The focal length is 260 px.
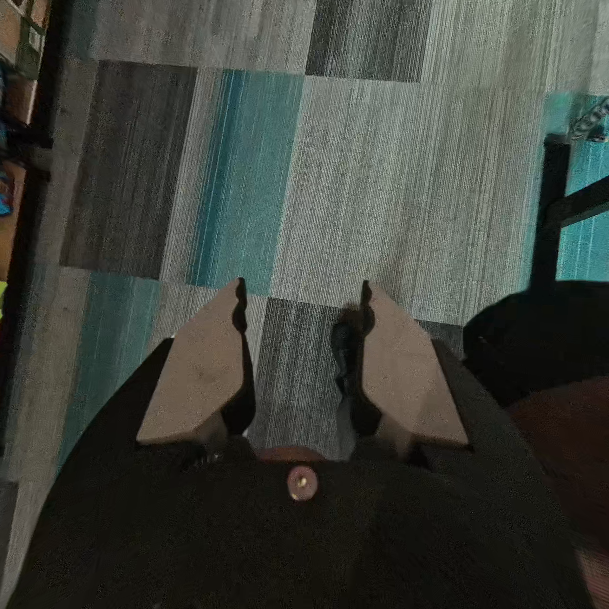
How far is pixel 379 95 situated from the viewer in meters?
1.010

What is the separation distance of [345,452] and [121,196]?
1320 millimetres

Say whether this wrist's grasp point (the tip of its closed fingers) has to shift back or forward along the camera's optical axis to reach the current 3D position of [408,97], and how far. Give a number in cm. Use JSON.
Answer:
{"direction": "forward", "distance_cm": 84.8}

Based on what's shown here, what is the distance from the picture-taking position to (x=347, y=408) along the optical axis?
82.8 centimetres

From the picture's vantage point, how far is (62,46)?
3.734 feet

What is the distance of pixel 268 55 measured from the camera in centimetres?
105.8

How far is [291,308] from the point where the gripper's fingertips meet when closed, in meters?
0.852

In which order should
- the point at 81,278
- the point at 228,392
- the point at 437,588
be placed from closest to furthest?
1. the point at 437,588
2. the point at 228,392
3. the point at 81,278

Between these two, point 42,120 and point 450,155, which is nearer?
point 450,155

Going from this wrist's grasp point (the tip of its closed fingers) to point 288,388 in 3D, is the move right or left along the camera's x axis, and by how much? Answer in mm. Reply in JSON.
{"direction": "left", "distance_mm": 63}

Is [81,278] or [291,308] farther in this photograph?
[81,278]

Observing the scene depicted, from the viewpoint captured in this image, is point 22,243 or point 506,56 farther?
point 22,243

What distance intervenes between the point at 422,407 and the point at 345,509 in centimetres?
3.4

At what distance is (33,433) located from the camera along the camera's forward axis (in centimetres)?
106.7

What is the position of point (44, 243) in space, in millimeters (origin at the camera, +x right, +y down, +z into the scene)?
(-1117, -261, 1099)

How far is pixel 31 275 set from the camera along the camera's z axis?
1098mm

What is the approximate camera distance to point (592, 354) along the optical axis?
18.6 centimetres

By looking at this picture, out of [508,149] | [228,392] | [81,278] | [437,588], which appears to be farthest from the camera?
[81,278]

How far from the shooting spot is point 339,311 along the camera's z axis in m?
0.985

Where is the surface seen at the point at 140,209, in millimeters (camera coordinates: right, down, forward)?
(-687, -397, 1071)

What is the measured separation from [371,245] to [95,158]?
4.029 feet

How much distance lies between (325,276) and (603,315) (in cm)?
80.8

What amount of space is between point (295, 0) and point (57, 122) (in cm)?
114.7

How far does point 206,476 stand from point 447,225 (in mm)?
1121

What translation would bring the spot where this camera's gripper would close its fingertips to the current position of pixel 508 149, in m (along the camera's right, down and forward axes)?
(0.767, -0.566, 0.807)

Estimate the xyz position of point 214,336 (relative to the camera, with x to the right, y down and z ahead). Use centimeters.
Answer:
(-3.2, 1.1, 9.2)

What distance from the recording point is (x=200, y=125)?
1067 mm
